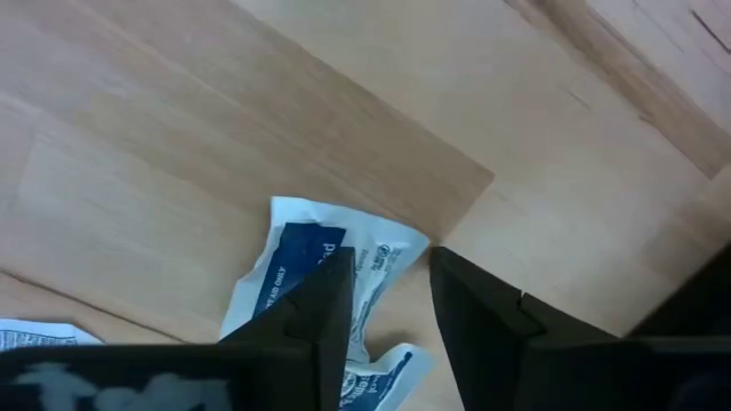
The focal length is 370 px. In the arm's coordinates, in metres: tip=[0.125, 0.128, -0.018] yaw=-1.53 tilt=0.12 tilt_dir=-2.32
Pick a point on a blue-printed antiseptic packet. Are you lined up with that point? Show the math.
Blue-printed antiseptic packet: at (313, 227)
Going straight down, the gripper lands at: (400, 264)
Error right in the picture ≈ -0.024 m
Error up in the picture ≈ 0.017 m
Picture right, in the arm's axes = (cos(yaw), sin(yaw)) = (cos(-1.53), sin(-1.53)) = (0.041, -0.999)
Picture up, in the arm's axes = (-sin(yaw), cos(yaw)) = (0.999, 0.041)
Move = error right × picture right + error up × picture up = -0.024 × (0.041, -0.999) + 0.017 × (0.999, 0.041) = (0.016, 0.025) m
New position = tip + move = (0.125, 0.128) + (0.016, 0.025) = (0.141, 0.153) m
Distance to move = √(0.016² + 0.025²) = 0.030 m
Lined up (within 0.02 m)? 0.030 ≥ 0.02, so no
